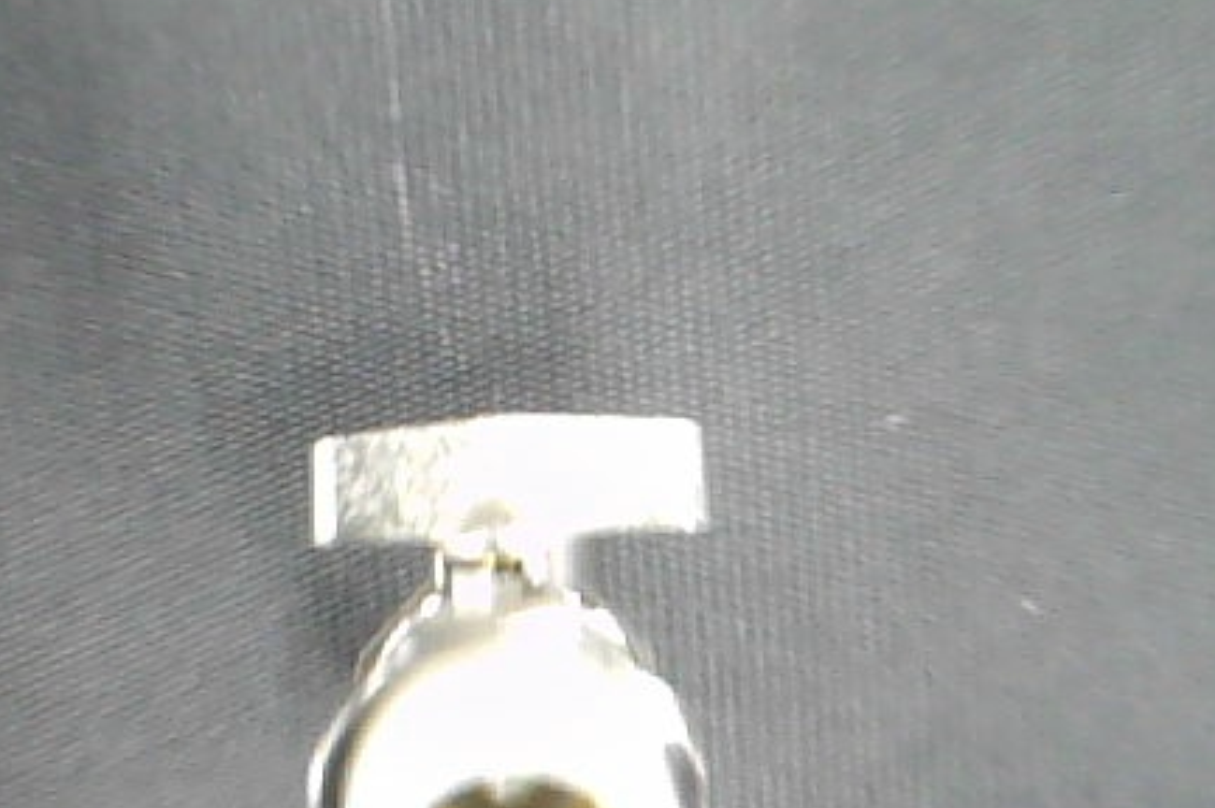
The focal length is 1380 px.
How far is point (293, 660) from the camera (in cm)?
21.8
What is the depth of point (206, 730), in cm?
22.0
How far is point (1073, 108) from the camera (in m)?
0.196
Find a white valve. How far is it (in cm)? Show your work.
Location: (506, 770)
Endpoints: (318, 754), (697, 754)
Apparent size = 697 - 318 = 379 px
Physical size ≈ 3.8 cm
Depth = focal length * physical size / apparent size = 1380 * 3.8 / 379 = 13.8 cm
